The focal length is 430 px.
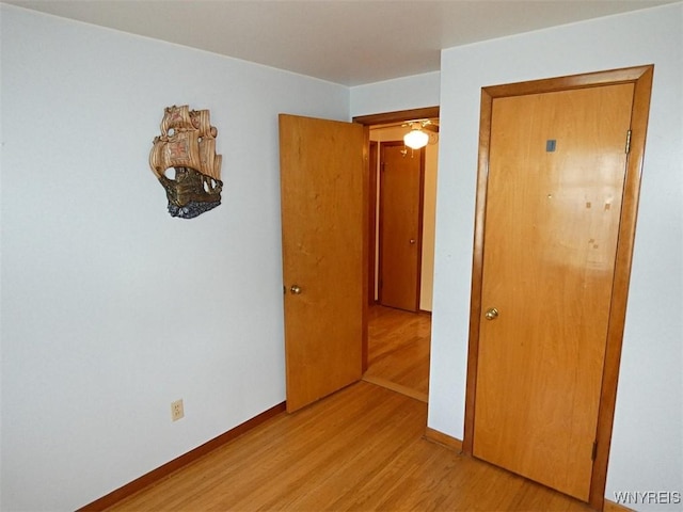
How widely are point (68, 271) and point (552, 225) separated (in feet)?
7.16

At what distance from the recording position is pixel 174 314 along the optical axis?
225 cm

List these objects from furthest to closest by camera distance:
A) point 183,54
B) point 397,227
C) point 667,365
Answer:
point 397,227 → point 183,54 → point 667,365

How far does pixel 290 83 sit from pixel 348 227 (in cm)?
102

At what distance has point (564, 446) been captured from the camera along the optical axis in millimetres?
2129

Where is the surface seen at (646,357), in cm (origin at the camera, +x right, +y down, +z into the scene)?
(132, 44, 186)

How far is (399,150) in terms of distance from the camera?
4.95 metres

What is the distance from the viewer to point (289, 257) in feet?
8.98

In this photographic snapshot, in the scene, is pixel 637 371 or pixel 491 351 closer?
pixel 637 371

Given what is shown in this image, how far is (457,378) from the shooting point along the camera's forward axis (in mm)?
2457

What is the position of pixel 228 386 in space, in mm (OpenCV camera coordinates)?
(-676, 785, 2576)

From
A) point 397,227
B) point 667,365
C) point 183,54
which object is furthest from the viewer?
point 397,227

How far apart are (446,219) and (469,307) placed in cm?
50

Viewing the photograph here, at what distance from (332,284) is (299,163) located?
0.87m

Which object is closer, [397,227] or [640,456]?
[640,456]

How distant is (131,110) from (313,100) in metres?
1.23

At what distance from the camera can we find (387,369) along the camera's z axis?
3.59 m

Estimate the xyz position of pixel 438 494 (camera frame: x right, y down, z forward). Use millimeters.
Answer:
(487, 1202, 2162)

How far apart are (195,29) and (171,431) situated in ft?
6.59

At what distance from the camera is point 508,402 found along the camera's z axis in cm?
228

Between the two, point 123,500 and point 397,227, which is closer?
point 123,500

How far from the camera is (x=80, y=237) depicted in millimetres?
1863

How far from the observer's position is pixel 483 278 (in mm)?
2264
